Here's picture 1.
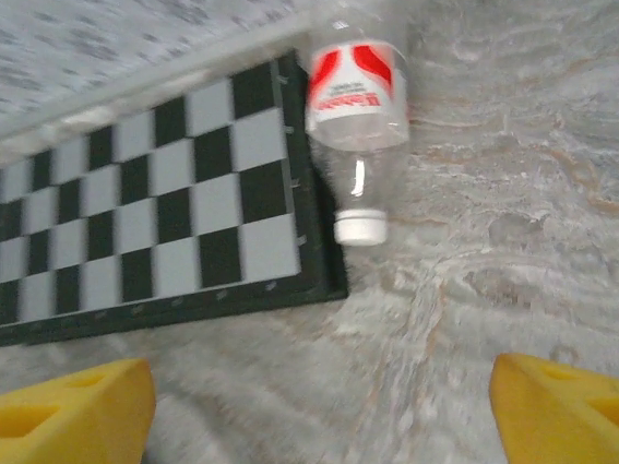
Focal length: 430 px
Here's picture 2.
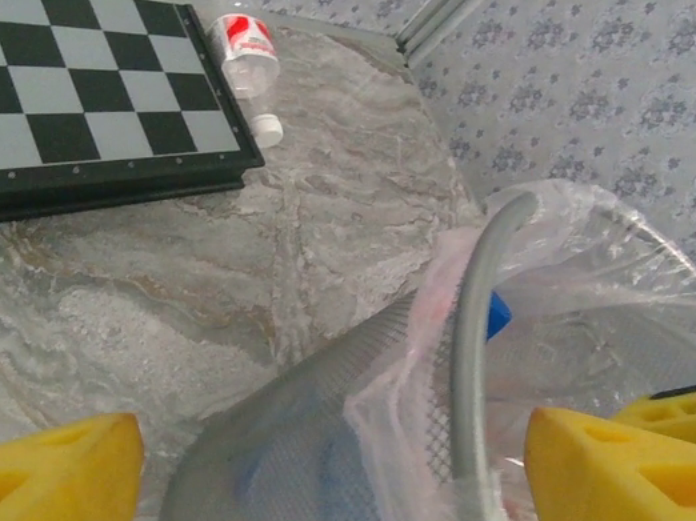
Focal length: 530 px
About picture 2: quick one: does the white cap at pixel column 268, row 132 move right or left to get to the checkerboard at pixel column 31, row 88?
Left
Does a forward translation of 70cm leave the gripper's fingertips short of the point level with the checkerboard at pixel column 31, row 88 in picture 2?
No
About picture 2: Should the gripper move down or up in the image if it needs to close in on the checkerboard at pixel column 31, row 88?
Up
